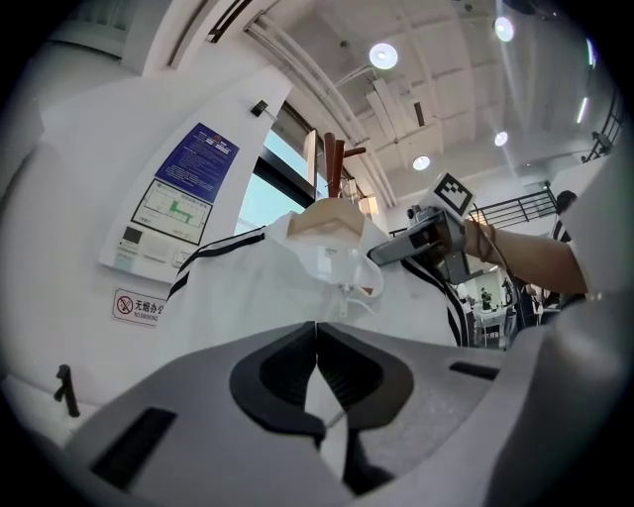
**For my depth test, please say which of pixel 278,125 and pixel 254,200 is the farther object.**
Pixel 278,125.

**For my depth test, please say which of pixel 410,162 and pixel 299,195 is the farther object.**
Pixel 410,162.

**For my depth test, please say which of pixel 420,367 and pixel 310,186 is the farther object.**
Pixel 310,186.

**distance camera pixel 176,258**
0.46m.

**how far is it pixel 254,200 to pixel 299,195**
0.64m.

